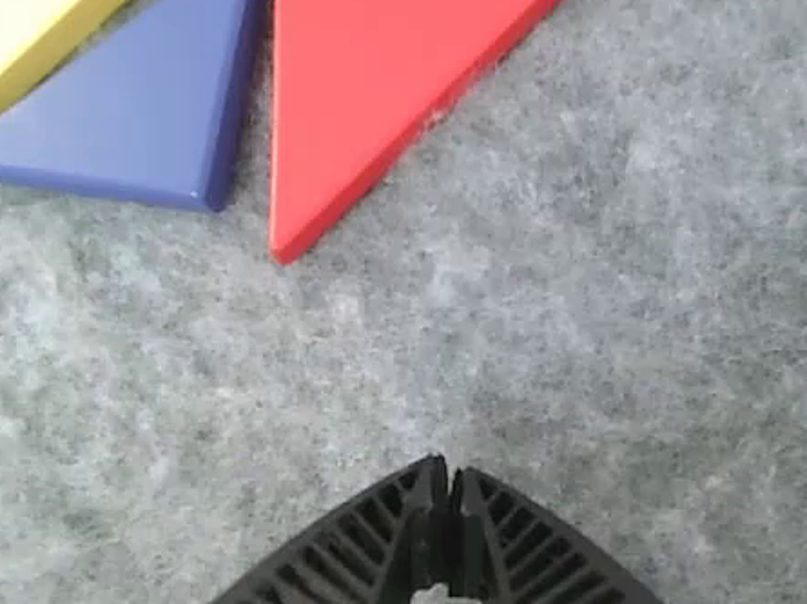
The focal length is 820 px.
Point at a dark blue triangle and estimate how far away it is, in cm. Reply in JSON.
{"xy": [138, 122], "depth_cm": 13.7}
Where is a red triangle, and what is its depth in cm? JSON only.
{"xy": [396, 6], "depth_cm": 13.8}
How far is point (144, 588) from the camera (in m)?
0.137
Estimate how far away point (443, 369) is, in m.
0.139
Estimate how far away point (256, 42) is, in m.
0.144
